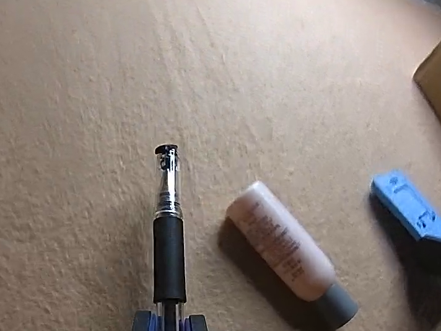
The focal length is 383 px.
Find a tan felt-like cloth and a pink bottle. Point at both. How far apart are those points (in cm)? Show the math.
Tan felt-like cloth: pixel (42, 61), depth ≈ 19.2 cm
Pink bottle: pixel (282, 240), depth ≈ 15.1 cm
Difference across the image ≈ 15.1 cm
Depth difference = 19.2 - 15.1 = 4.1 cm
Straight-line distance = sqrt(difference across the image^2 + depth difference^2) = sqrt(15.1^2 + 4.1^2) = 15.6 cm
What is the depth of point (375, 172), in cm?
20.5
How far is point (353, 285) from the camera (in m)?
0.170
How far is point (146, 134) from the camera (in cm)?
18.3
